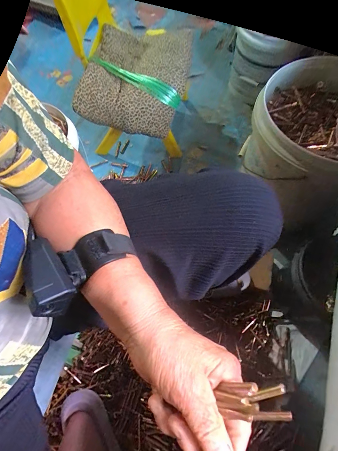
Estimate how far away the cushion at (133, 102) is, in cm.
69.0
